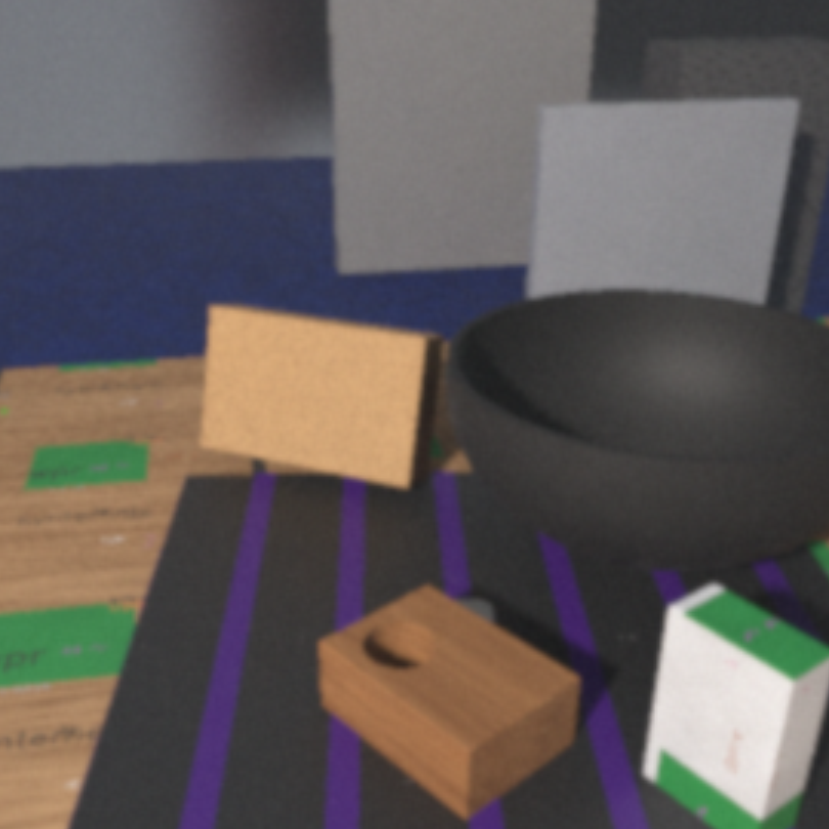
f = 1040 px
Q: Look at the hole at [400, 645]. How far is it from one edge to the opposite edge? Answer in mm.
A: 31 millimeters
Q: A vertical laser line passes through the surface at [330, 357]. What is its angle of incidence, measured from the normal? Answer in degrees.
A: 73 degrees
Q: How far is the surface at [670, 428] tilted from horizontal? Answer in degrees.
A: 40 degrees
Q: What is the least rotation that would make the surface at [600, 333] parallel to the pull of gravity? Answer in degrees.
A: 9 degrees
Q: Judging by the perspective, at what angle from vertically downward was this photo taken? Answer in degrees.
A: 65 degrees
